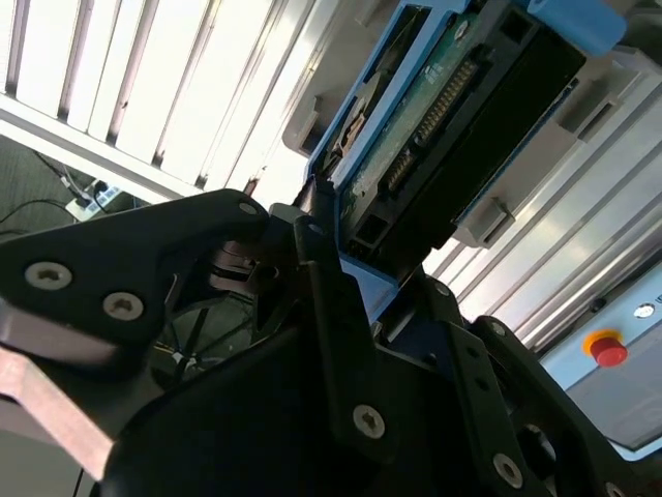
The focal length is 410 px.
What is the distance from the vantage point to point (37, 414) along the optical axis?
0.063m

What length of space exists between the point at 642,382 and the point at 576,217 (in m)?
0.222

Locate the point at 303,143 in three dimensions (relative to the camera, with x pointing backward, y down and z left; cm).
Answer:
(-32.5, -8.2, 2.0)

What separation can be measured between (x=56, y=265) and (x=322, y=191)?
9.9cm

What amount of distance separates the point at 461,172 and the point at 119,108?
31.8 cm

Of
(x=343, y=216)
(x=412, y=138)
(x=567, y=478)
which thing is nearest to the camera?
(x=567, y=478)

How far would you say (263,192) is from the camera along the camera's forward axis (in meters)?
0.367

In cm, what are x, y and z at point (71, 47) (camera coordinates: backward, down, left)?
(-30.7, -15.1, 19.4)

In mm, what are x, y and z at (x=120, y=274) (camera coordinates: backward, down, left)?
(-72, 5, 37)

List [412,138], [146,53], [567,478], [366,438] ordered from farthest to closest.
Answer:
[146,53] → [412,138] → [567,478] → [366,438]

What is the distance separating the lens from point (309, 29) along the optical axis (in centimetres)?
29.8

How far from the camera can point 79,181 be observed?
1.261 meters

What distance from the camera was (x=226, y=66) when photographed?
1.025 ft

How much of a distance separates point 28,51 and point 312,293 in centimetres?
35.4

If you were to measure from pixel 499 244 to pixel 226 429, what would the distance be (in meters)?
0.378

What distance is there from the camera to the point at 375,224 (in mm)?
121

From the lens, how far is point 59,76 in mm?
318

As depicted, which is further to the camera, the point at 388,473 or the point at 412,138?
the point at 412,138

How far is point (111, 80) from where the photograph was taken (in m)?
0.320

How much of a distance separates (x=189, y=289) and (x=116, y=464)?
2.10 inches

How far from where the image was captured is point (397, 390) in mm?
83

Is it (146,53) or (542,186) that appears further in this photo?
(542,186)

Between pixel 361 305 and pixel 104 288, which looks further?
pixel 361 305
